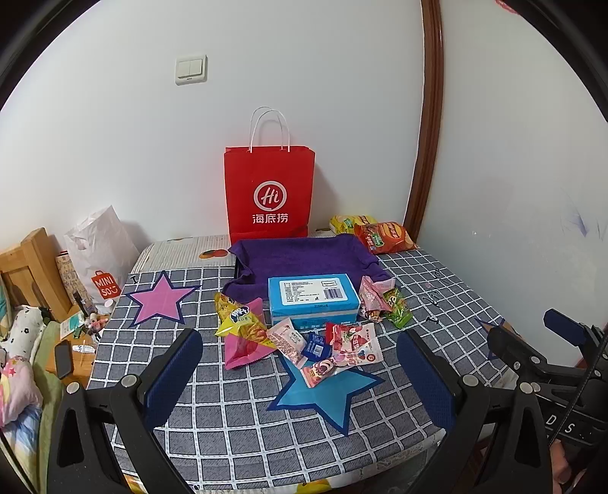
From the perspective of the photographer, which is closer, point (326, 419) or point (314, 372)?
point (326, 419)

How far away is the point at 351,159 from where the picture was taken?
2.307 ft

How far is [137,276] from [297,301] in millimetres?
418

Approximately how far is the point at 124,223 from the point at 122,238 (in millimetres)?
94

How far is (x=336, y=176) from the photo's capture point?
72.4 centimetres

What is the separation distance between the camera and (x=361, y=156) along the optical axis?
705 millimetres

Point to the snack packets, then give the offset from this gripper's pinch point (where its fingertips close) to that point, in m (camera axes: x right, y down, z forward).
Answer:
(341, 345), offset (0.065, 0.093, 0.217)

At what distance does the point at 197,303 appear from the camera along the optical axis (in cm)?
44.8

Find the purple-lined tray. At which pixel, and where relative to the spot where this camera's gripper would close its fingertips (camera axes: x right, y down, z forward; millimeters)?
(300, 258), offset (0, -51, 480)

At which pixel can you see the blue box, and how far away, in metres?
[314,300], 0.395 metres

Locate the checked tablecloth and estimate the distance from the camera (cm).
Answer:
[235, 429], 24.0 cm

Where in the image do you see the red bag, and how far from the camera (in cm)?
(269, 189), 57.0 cm

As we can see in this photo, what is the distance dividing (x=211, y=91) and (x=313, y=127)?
0.32 metres

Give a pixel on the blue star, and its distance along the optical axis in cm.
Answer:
[322,395], 29.7 cm

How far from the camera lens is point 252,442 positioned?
0.23 meters

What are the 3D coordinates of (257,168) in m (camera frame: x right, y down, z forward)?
(-0.107, -0.234, 0.530)

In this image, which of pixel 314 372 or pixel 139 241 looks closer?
pixel 314 372

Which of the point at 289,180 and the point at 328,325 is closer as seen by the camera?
the point at 328,325

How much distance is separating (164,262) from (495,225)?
97.4 cm

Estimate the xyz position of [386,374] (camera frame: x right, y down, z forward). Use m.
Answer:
(0.136, 0.174, 0.325)

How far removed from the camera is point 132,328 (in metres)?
0.35

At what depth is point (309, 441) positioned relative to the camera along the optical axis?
23.3cm

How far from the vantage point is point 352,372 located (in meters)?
0.33
